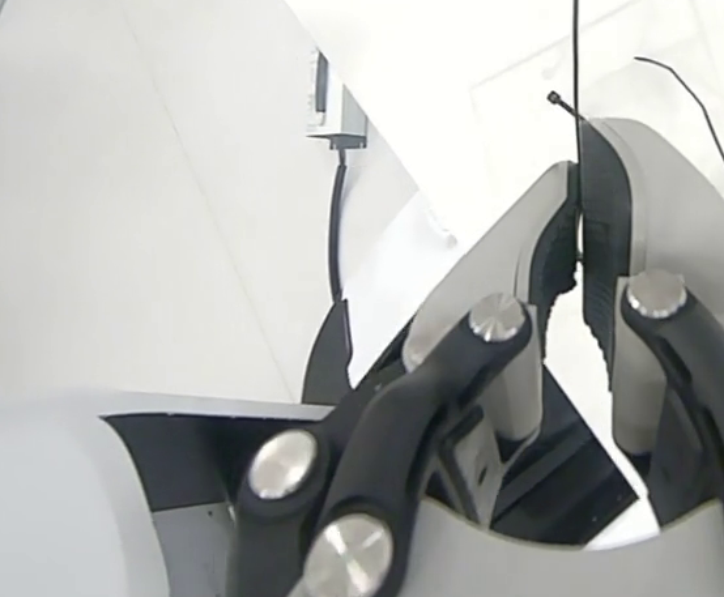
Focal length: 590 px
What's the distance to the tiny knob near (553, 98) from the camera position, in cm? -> around 22.1 cm
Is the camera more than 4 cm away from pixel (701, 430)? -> yep
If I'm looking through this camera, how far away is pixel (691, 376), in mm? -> around 72 mm
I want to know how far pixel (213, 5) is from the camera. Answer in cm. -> around 182.9 cm
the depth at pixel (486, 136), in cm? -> around 25.7 cm
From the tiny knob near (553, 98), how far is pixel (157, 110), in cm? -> around 210.3 cm
